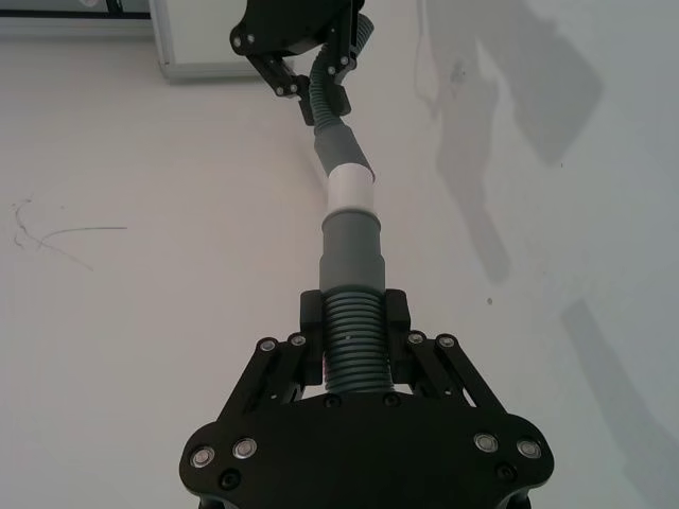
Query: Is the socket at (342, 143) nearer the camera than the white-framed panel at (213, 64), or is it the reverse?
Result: The socket.
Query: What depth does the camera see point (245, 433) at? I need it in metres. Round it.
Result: About 0.10 m.
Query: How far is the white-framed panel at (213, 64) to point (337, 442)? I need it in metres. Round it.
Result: About 0.82 m.
